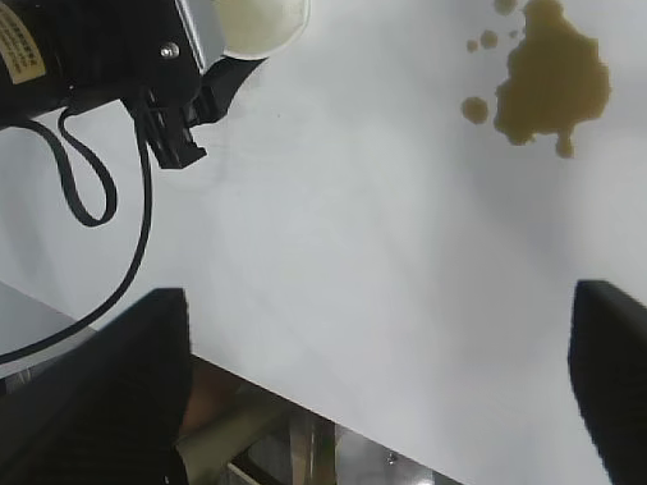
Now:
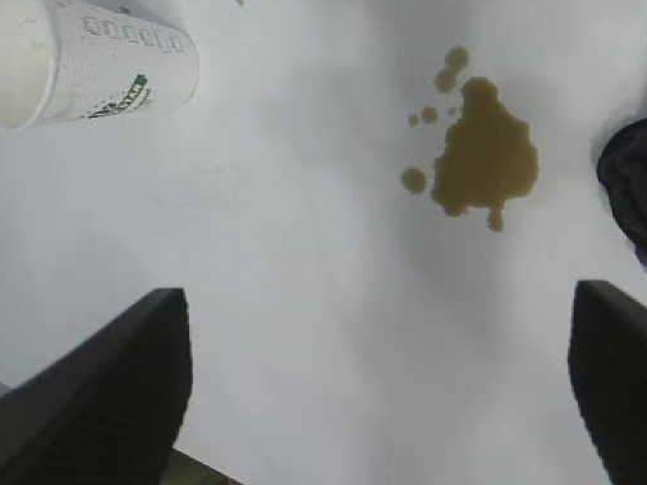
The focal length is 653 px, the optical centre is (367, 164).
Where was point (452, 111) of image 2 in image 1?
[513, 34]
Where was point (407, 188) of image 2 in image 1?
[468, 119]
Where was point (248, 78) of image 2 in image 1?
[298, 16]
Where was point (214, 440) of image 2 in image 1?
[289, 375]
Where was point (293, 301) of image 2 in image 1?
[357, 239]
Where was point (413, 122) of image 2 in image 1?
[472, 48]
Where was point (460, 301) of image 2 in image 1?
[529, 231]
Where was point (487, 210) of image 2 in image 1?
[555, 136]
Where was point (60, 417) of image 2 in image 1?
on the gripper
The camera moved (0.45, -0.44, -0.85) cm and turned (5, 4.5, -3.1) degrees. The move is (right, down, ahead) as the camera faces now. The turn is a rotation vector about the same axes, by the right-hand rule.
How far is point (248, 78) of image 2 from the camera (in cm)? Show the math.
In image 1: (298, 16)
Lens distortion: small
With the camera's turn undone = (298, 16) rotated by (-5, -4.5, 3.1) degrees = (254, 69)
Disparity in y = 69 - 78 = -9 px, too small to triangulate
Depth ≈ 42.7 cm
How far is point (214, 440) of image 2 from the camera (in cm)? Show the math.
In image 1: (289, 375)
Lens distortion: small
With the camera's turn undone = (289, 375) rotated by (-5, -4.5, 3.1) degrees = (219, 437)
Disparity in x = 219 - 214 = 5 px, too small to triangulate
Depth ≈ 45.1 cm
